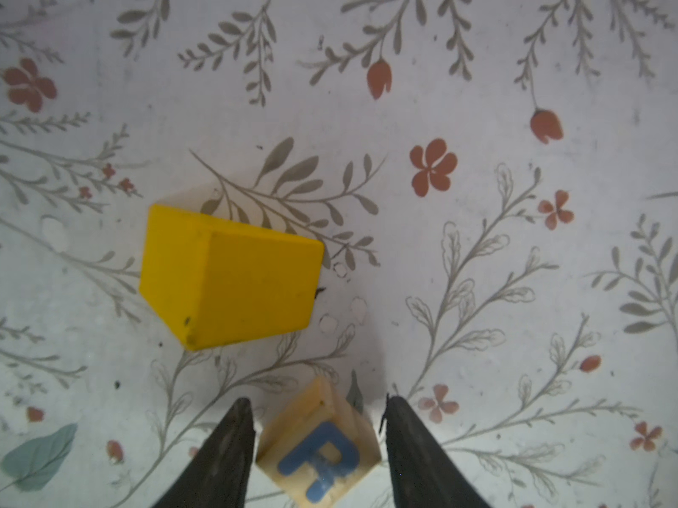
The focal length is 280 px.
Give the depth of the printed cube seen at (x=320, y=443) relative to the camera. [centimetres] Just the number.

8.2

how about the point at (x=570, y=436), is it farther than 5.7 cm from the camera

Yes

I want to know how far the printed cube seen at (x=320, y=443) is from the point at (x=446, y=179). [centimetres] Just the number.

8.6

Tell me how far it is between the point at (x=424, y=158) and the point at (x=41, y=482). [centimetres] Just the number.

17.5

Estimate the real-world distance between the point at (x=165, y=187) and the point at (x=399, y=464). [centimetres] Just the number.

10.7

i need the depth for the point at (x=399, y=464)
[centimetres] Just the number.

8.5

